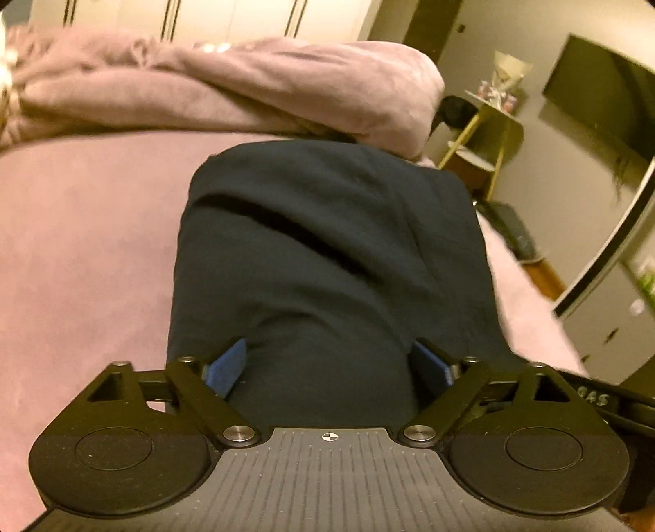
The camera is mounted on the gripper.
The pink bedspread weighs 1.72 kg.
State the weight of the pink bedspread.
1.72 kg

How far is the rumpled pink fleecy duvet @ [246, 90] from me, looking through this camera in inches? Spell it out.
twenty-one inches

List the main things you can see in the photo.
A dark folded garment or cloth, a pink bed with a rumpled cover, a small side table, a wall-mounted screen, pale cabinets and a black and grey gripper.

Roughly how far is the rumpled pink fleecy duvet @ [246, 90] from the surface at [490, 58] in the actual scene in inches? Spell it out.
ninety-four inches

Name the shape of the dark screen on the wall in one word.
Rectangular

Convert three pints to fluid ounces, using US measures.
Three US pints are 48 US fluid ounces.

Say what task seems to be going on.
Folding dark fabric on a bed

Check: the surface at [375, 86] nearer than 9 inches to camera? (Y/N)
N

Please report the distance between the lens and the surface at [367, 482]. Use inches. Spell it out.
two inches

